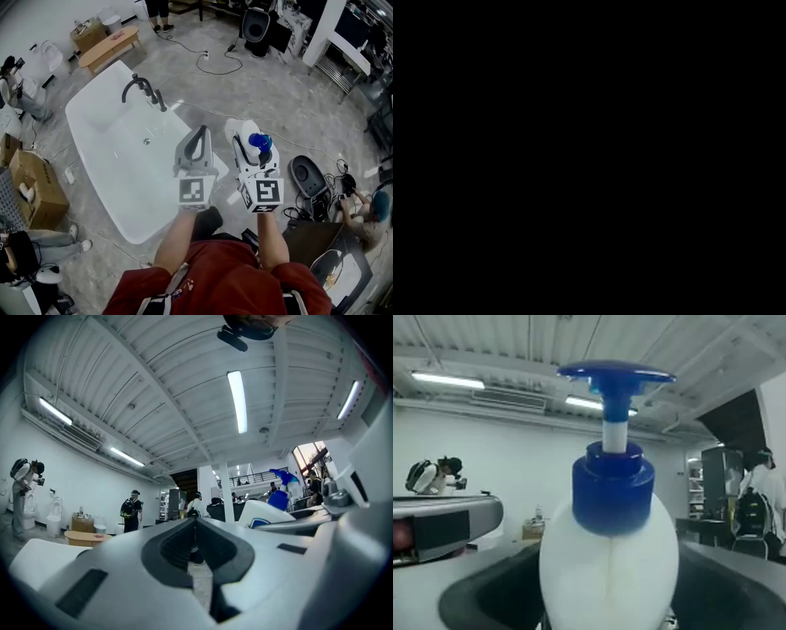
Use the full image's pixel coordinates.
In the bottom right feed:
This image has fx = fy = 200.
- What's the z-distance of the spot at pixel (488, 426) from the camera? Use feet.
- 12 feet
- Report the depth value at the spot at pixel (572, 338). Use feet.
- 7 feet
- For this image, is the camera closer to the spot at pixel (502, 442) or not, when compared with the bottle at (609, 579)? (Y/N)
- N
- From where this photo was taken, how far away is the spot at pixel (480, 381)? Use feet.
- 8 feet
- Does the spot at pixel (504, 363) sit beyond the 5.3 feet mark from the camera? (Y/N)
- Y
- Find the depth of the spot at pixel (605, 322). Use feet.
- 6 feet
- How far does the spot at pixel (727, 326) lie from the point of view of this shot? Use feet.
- 4 feet
